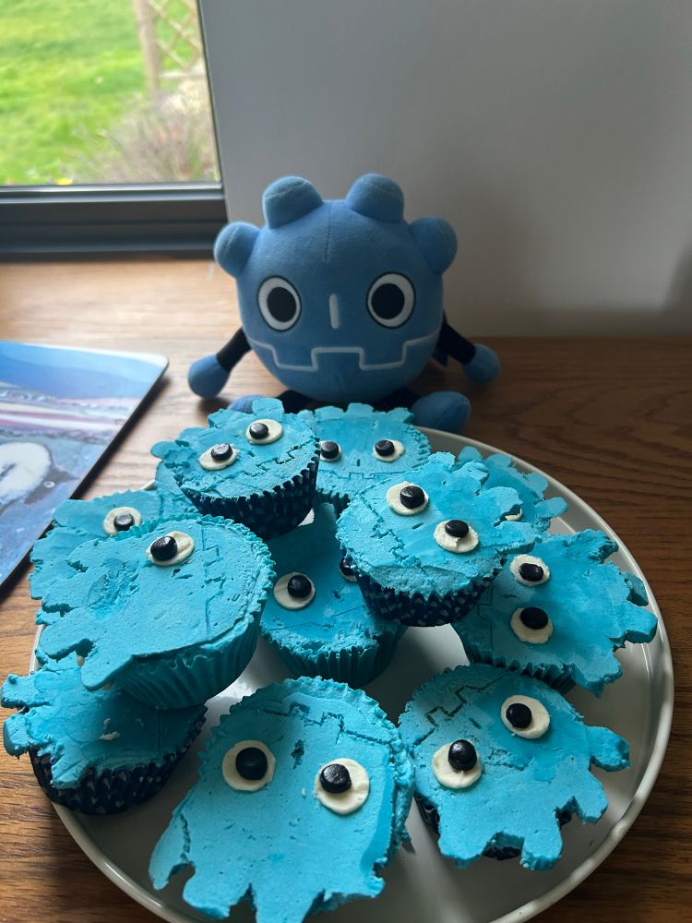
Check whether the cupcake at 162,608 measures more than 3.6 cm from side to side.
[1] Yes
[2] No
1
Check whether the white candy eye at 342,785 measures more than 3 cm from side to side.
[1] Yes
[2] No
2
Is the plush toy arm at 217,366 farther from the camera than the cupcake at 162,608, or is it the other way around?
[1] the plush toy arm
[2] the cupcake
1
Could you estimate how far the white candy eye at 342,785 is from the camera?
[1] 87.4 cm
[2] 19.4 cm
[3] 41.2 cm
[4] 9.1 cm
3
